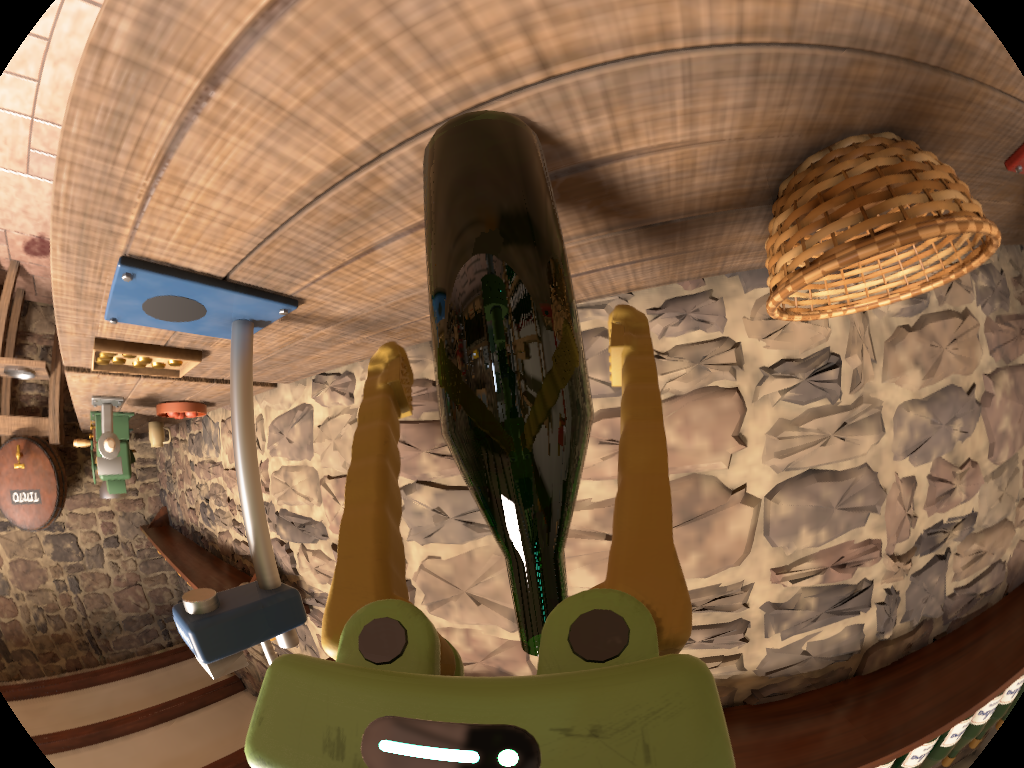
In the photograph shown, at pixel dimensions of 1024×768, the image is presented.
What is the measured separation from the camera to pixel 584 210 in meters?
0.28

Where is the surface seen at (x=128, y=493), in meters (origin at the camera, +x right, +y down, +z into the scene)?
(-2.601, 0.743, 1.350)

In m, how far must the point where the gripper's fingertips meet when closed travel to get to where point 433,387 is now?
0.49

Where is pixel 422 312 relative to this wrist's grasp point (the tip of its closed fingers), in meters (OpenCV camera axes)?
(-0.123, -0.081, 0.313)

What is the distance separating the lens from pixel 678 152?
0.657 ft

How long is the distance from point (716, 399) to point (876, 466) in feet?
1.04

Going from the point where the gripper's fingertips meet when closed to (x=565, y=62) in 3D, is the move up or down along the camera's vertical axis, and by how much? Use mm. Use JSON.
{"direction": "up", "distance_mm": 142}

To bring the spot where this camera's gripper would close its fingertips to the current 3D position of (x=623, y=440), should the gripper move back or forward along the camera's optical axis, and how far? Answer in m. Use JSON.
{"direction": "back", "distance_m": 0.085}

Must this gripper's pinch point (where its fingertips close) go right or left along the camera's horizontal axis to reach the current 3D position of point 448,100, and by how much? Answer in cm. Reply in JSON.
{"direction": "left", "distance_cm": 3.2}

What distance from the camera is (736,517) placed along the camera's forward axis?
0.42m

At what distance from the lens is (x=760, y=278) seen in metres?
0.43

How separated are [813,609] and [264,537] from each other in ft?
2.60

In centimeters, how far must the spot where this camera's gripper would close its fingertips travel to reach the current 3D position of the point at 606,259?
26.8

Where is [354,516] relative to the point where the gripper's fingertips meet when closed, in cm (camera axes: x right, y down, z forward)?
(-3.6, 5.1, -9.6)

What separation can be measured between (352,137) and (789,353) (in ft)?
1.88

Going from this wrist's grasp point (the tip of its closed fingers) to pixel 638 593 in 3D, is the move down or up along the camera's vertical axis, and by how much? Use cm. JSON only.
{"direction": "down", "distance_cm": 5.4}

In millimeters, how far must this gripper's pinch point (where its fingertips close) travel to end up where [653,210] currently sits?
218

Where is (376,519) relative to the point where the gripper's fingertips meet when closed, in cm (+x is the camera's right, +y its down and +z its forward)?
(-2.9, 5.1, -9.7)

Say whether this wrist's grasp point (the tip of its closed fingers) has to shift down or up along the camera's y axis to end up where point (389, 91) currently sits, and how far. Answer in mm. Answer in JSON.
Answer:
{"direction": "up", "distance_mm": 130}

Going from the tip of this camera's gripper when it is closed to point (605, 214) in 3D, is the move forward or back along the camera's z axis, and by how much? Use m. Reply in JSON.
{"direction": "forward", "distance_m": 0.115}
